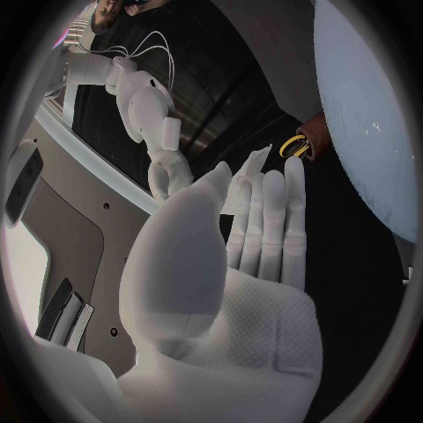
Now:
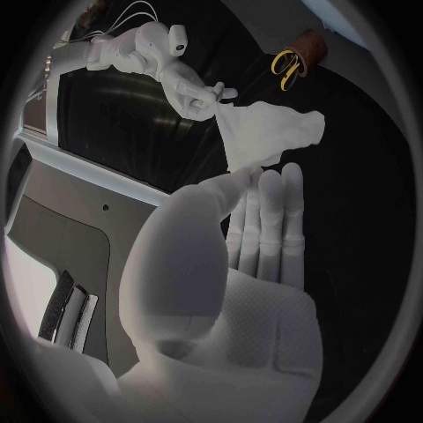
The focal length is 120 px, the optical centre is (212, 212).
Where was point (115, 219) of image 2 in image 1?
[114, 219]
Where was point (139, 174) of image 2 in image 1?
[144, 181]
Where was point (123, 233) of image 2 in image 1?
[119, 235]
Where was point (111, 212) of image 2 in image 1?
[111, 211]
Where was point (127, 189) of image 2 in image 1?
[130, 192]
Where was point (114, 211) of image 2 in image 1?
[113, 210]
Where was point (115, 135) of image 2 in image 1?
[127, 138]
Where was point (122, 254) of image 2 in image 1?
[114, 254]
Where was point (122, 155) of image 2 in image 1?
[131, 159]
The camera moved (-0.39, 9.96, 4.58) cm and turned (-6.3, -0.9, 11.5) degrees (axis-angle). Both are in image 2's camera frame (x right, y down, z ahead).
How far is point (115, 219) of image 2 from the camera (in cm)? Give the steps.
In image 1: (114, 219)
Lens distortion: too large to triangulate
Estimated depth ≈ 106.7 cm
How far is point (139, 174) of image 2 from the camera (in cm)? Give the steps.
In image 1: (144, 181)
Lens distortion: too large to triangulate
Estimated depth ≈ 140.0 cm
